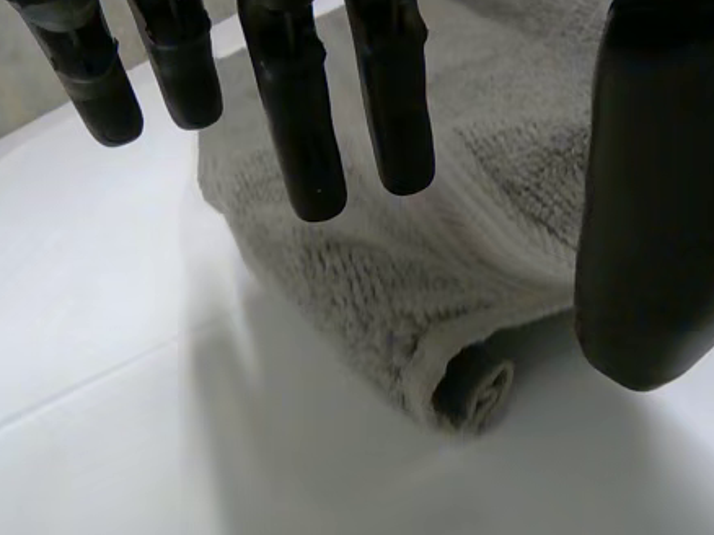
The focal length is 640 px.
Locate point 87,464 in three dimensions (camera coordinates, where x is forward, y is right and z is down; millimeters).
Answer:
(189, -80, 58)

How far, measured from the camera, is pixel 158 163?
37.7 cm

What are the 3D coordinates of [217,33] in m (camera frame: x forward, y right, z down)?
(0.638, -0.134, -0.225)

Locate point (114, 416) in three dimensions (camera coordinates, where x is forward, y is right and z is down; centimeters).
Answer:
(20.1, -7.6, 4.7)

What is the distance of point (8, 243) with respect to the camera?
1.215 ft

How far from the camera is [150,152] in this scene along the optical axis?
0.402 meters

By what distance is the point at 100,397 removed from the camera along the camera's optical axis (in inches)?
8.29

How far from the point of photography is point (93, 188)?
1.240 ft

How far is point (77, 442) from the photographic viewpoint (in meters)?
0.198

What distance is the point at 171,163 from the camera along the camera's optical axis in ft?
1.210

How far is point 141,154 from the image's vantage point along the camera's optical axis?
40.5cm

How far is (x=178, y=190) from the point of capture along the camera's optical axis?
331 millimetres
